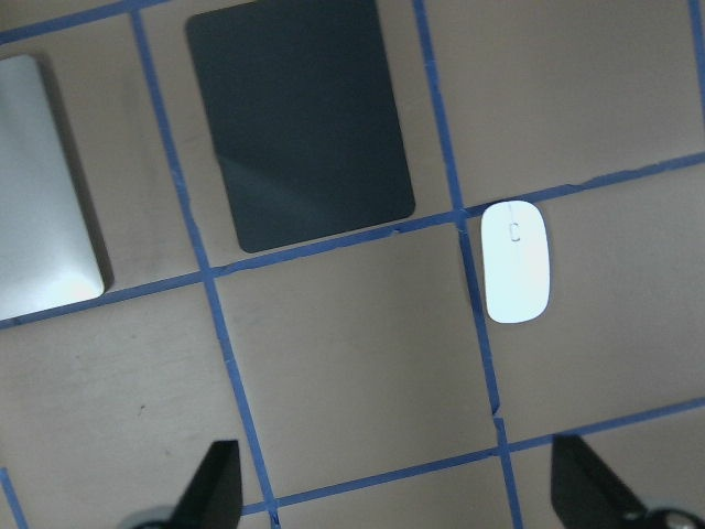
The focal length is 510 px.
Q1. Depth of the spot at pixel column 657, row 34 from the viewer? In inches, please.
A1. 17.6 inches.

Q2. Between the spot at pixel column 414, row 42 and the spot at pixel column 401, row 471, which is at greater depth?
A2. The spot at pixel column 401, row 471.

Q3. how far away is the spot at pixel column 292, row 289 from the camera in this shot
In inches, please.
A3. 18.7 inches.

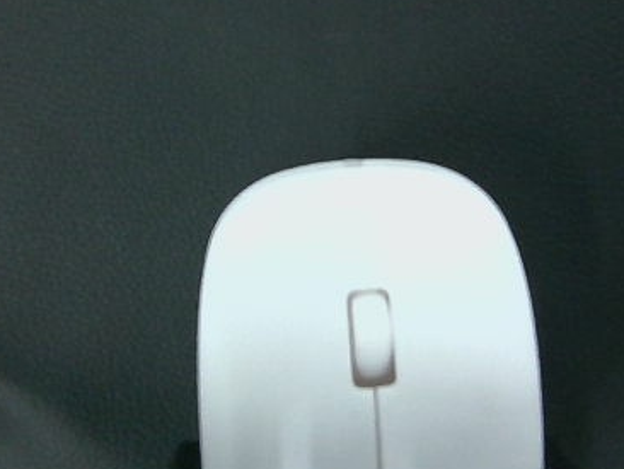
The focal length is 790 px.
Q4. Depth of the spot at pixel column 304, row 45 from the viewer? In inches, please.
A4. 6.9 inches.

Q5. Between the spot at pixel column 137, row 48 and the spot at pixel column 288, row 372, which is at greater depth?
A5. The spot at pixel column 137, row 48.

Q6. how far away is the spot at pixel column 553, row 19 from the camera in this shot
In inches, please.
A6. 7.0 inches.

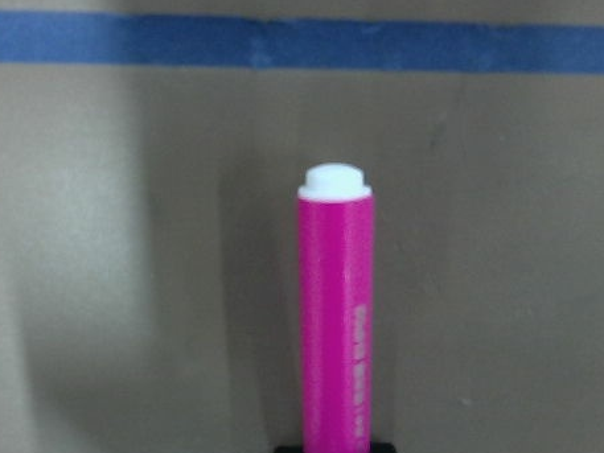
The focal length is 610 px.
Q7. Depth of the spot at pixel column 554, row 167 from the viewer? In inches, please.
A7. 5.6 inches.

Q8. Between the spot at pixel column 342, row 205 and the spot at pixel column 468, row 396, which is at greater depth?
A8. The spot at pixel column 468, row 396.

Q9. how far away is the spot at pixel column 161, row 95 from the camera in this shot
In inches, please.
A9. 5.2 inches.

